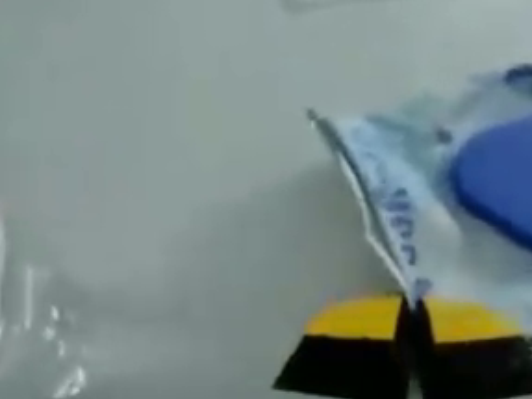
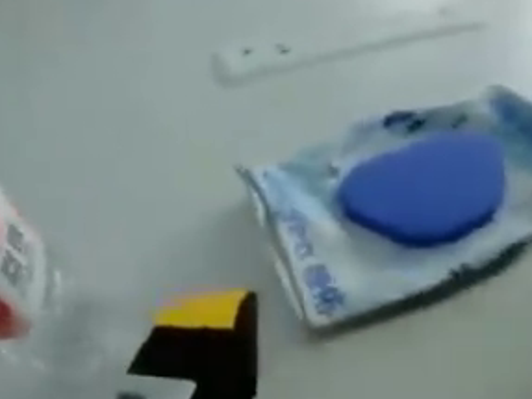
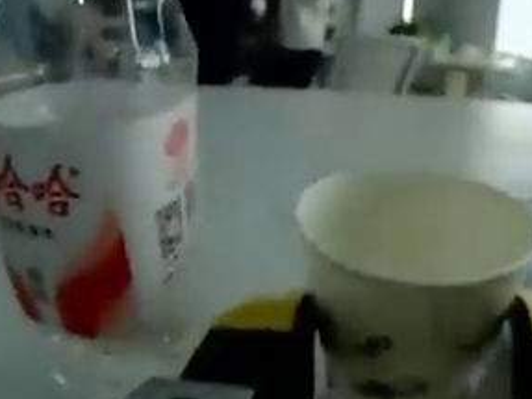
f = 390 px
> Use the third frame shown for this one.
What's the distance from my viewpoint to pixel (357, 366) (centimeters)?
10.1 cm
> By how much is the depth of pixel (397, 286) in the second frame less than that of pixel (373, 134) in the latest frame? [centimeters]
30.7 cm
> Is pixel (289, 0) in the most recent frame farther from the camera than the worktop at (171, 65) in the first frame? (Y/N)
Y
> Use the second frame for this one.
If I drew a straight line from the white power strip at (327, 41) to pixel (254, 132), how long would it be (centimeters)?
13.4 cm
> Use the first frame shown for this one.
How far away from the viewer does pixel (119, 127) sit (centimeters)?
20.0 cm
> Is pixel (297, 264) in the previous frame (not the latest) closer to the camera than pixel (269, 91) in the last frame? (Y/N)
Y
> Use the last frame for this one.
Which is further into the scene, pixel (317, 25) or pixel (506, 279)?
Pixel (317, 25)
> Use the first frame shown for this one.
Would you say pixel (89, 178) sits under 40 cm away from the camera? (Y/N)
Y
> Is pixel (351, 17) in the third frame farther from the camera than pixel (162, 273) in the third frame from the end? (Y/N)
Y
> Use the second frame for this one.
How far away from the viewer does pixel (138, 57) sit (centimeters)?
36.4 cm
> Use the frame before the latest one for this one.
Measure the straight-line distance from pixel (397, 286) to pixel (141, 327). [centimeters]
13.5 cm
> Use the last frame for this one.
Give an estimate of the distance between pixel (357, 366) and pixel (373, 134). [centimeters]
42.3 cm
